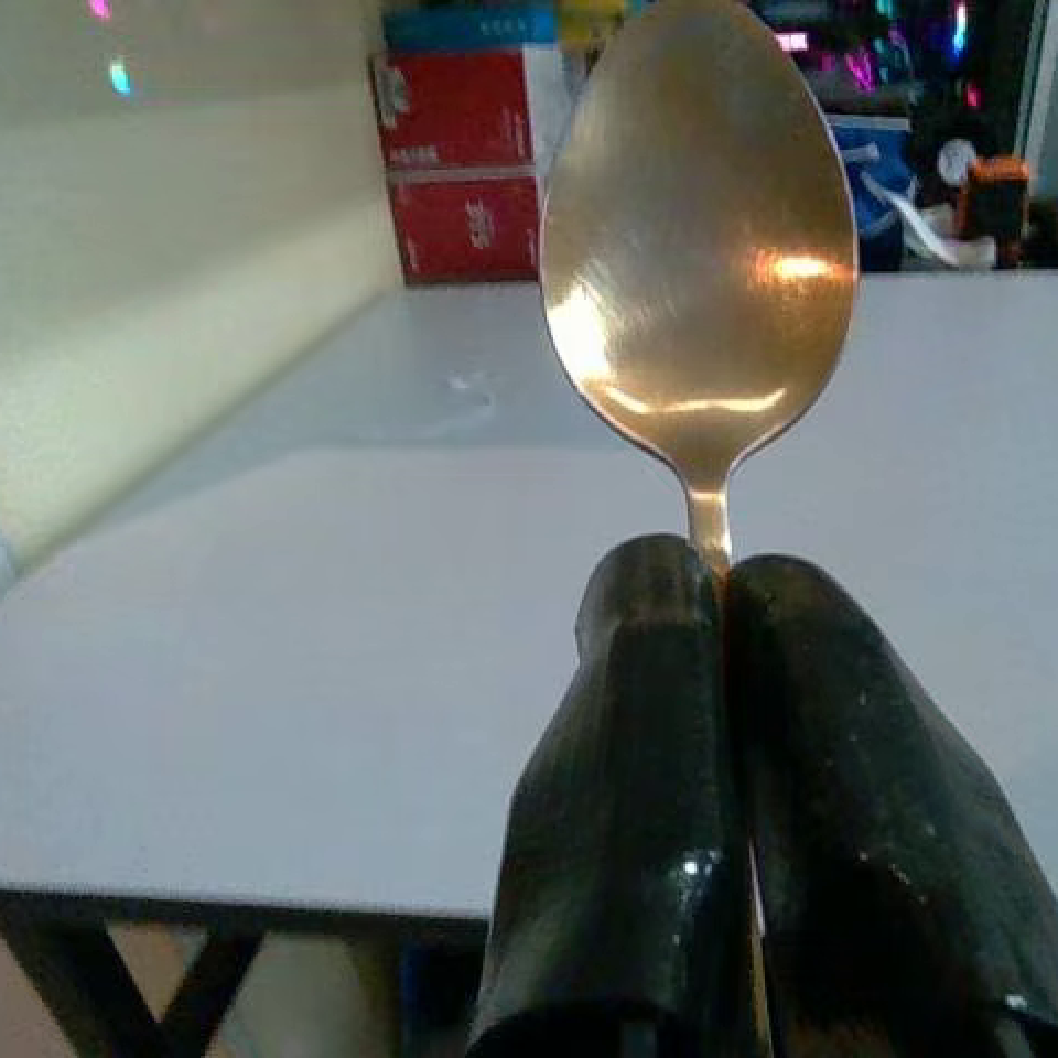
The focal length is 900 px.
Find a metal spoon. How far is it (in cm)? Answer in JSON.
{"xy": [697, 274], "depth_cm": 11.9}
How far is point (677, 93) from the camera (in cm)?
11.7
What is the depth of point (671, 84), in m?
0.117
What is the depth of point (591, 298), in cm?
12.0
